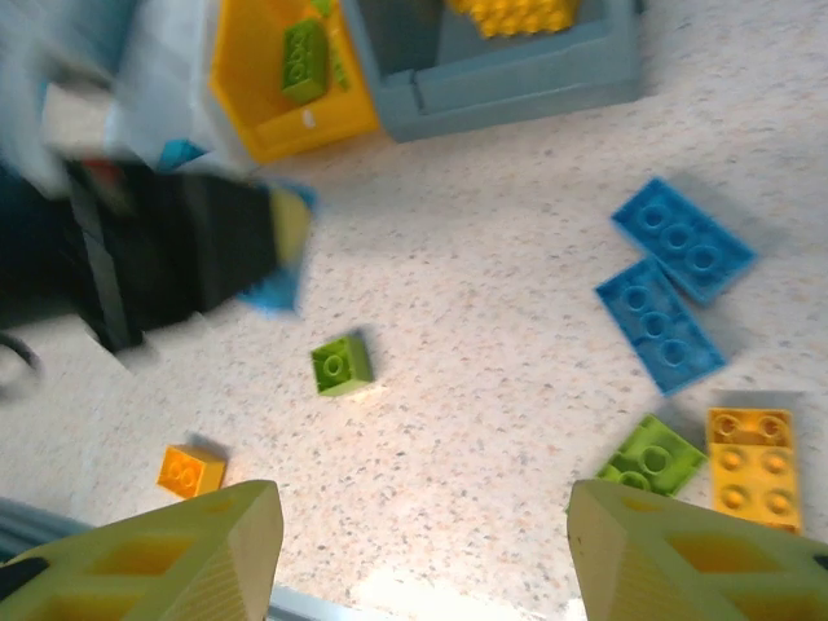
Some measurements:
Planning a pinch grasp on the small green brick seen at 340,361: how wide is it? 0.037 meters
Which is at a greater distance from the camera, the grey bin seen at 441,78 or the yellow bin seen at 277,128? the yellow bin
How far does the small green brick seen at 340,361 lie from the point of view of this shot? 0.332 meters
